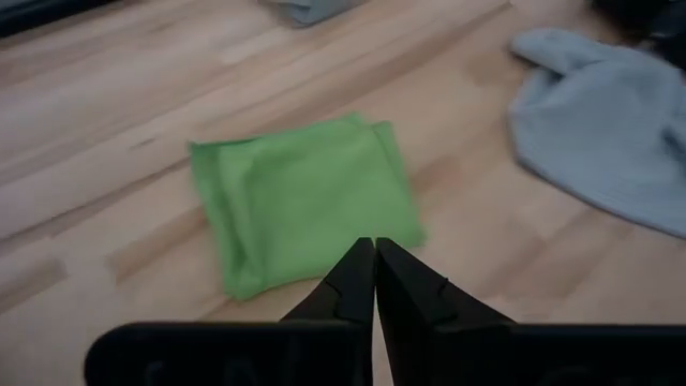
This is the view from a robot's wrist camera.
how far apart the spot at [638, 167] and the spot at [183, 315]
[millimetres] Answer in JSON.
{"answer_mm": 504}
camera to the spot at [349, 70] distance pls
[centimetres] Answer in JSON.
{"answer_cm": 41.6}
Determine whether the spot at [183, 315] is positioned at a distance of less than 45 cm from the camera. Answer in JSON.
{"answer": true}
